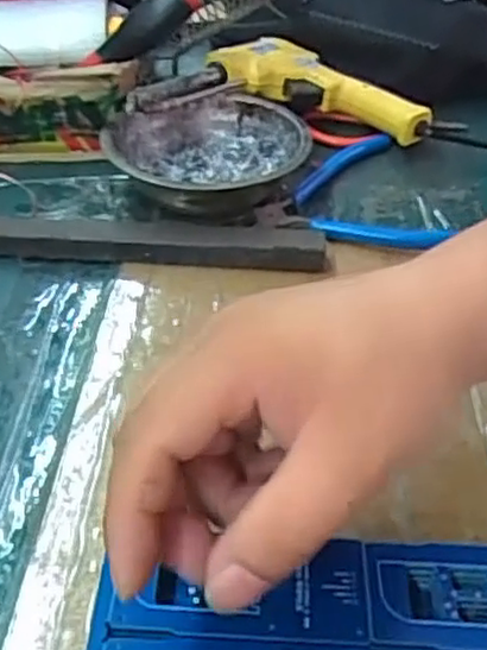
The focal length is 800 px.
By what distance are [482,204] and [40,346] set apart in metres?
0.28

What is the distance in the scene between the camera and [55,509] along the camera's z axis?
0.34m

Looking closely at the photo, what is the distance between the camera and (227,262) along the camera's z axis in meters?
0.45

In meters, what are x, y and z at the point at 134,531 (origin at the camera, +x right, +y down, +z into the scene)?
(-0.031, 0.058, 0.232)

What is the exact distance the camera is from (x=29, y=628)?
1.015 feet

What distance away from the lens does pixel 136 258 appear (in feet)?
1.49

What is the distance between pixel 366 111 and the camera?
1.797 ft

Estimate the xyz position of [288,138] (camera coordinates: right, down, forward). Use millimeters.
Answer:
(29, -121, 509)

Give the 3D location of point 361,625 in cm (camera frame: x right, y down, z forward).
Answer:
(4.1, 10.4, 29.2)

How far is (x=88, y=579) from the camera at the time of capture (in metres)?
0.32

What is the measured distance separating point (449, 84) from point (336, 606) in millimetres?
401

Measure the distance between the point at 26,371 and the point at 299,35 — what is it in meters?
0.34

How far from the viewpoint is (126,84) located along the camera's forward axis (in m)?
0.51

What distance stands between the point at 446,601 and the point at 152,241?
0.24m

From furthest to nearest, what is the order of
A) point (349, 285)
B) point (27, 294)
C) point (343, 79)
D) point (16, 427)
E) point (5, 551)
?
point (343, 79) → point (27, 294) → point (16, 427) → point (5, 551) → point (349, 285)

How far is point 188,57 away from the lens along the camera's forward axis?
2.026 ft

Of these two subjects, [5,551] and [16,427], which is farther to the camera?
[16,427]

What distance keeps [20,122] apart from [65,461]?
253 mm

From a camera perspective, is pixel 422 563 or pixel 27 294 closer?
pixel 422 563

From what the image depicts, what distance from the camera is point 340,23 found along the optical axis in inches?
23.40

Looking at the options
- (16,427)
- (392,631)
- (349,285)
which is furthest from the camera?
(16,427)

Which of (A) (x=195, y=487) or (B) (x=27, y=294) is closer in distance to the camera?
(A) (x=195, y=487)
